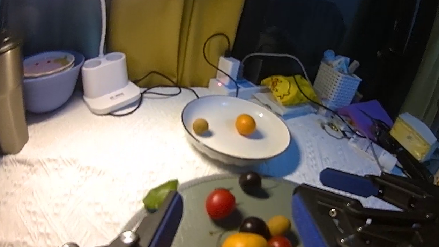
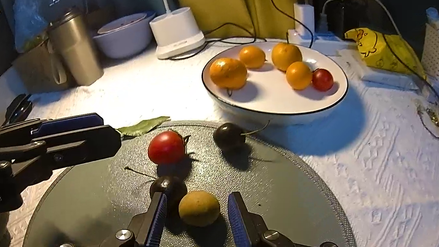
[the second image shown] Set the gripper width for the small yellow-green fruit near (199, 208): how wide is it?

About 1.1 inches.

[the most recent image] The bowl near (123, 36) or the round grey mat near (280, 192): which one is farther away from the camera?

I think the bowl.

